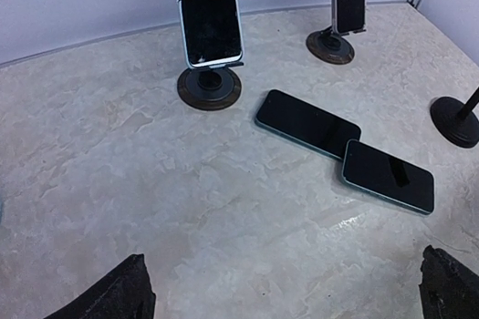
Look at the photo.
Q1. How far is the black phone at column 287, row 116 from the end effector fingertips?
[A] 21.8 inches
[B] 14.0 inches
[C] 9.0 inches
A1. [B]

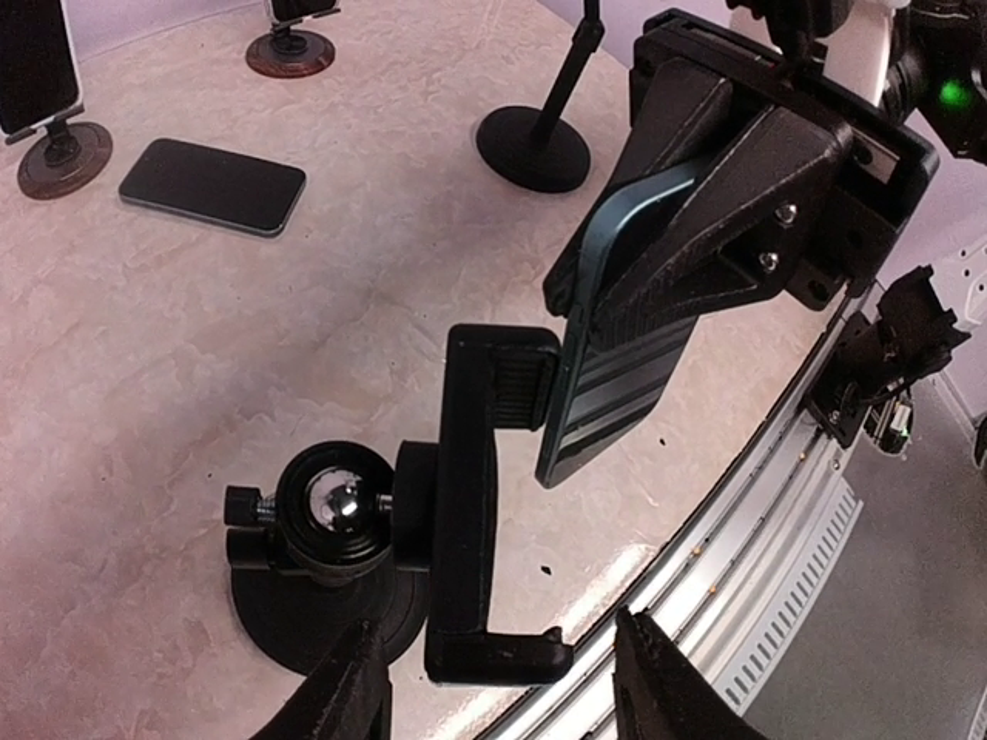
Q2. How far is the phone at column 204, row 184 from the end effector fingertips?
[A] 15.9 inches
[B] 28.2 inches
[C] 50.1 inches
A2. [A]

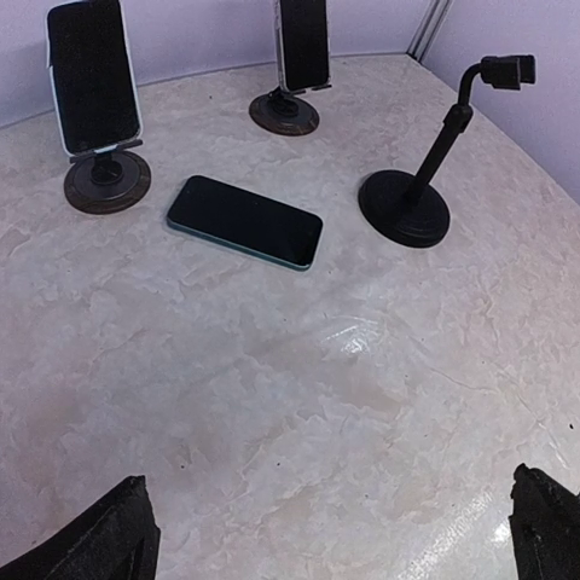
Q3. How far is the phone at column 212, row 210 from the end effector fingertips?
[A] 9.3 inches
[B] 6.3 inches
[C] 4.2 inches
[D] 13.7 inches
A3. [D]

